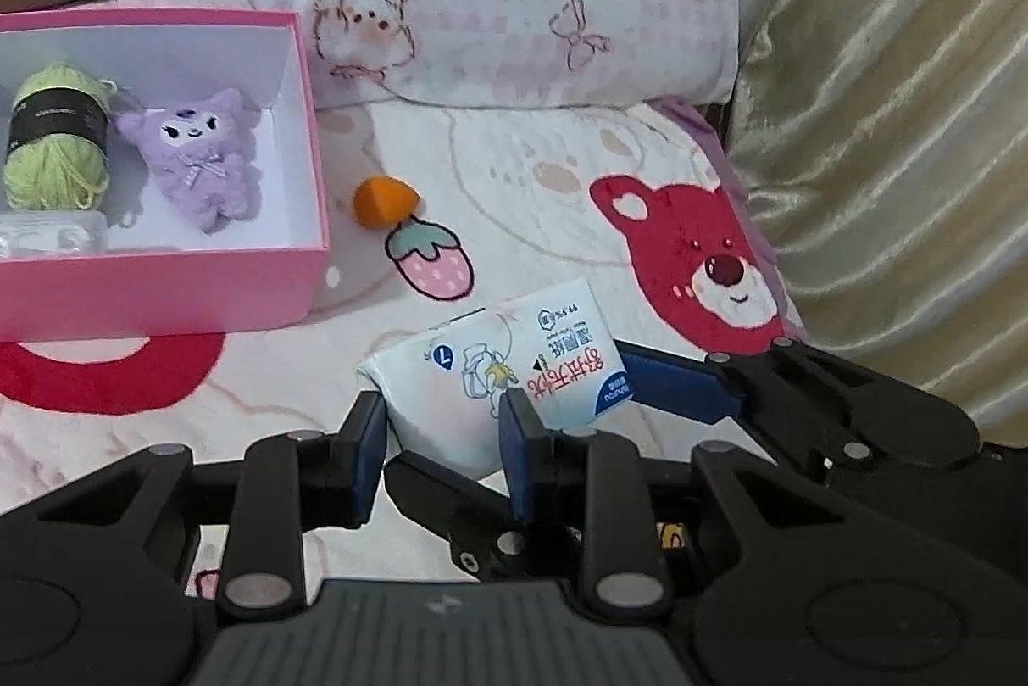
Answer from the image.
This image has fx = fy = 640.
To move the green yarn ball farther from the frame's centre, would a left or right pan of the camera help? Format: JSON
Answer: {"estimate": "right"}
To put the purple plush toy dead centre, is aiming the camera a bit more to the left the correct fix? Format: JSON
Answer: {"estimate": "yes"}
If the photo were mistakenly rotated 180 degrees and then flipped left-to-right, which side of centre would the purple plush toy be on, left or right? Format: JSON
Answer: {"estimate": "left"}
